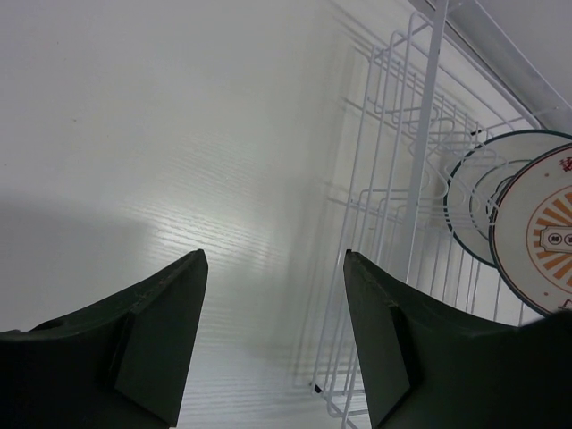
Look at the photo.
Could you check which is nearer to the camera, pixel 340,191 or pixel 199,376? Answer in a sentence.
That would be pixel 199,376.
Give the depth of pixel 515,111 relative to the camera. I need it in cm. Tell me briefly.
Roughly 61.8 cm.
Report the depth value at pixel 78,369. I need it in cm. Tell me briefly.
6.1 cm.
